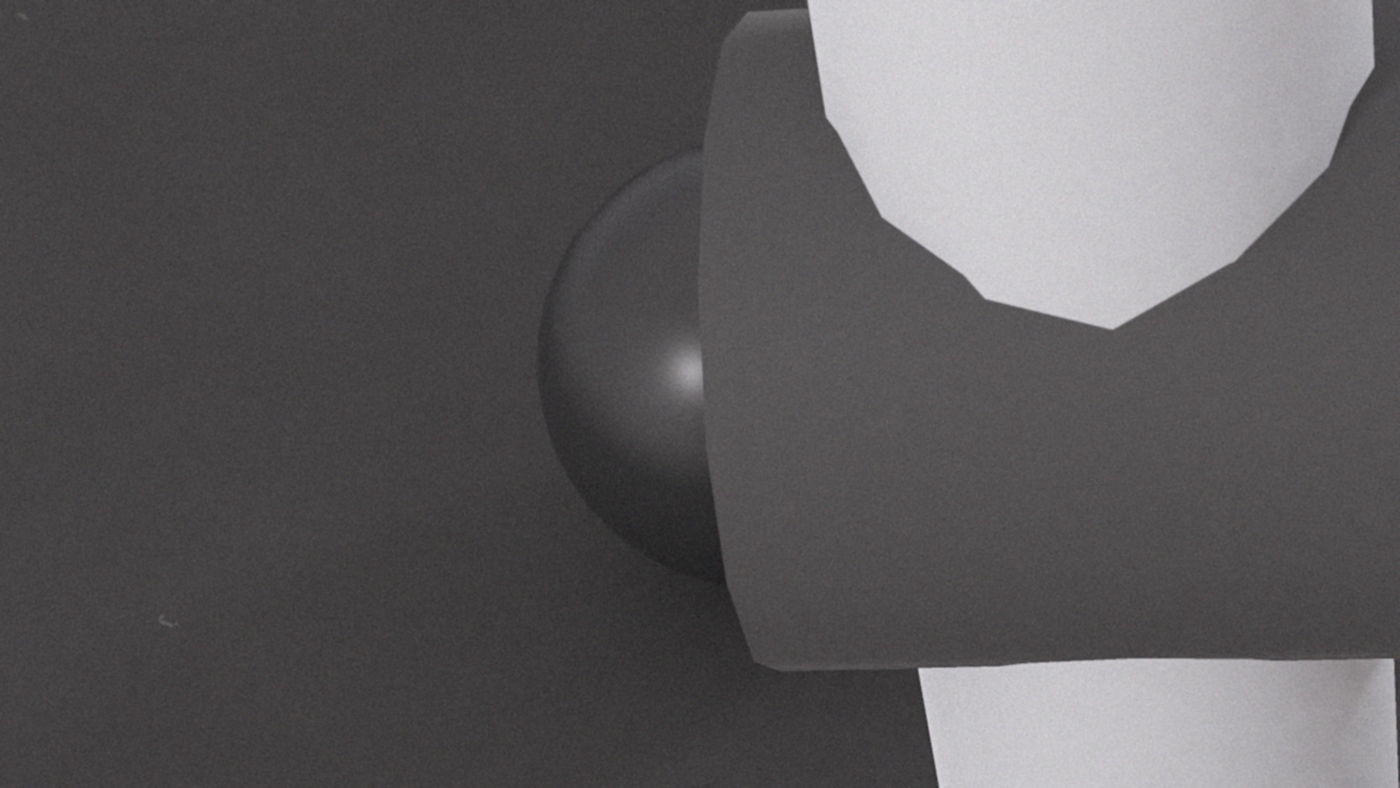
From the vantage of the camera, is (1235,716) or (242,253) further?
(242,253)

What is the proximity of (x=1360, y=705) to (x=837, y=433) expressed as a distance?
0.07 meters

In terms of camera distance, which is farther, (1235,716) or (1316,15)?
(1235,716)

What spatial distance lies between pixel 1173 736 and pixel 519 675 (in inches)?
8.27

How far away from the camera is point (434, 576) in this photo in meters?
0.53

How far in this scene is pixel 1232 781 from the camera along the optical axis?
0.32m

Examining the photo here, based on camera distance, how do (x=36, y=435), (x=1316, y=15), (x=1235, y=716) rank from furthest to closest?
(x=36, y=435), (x=1235, y=716), (x=1316, y=15)

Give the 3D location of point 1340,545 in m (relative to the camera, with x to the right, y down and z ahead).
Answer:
(0.053, 0.013, 0.282)

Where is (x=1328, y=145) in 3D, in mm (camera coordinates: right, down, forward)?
(51, -20, 278)

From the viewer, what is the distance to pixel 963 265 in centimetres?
28.1

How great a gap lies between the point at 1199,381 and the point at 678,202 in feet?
0.68

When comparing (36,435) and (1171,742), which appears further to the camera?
(36,435)

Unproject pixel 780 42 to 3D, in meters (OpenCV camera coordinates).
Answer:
(0.007, -0.031, 0.299)

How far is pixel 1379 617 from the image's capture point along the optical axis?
0.29 metres

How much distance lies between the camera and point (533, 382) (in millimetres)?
557

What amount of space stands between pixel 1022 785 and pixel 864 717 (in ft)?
0.55

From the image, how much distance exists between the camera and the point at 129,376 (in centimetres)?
57.5

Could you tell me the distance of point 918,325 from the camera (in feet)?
0.93

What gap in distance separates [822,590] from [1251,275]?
0.153 feet

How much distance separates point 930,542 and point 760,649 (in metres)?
0.02

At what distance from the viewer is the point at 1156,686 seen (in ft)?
1.01

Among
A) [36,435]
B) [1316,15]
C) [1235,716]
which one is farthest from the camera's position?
[36,435]

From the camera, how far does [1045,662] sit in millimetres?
309
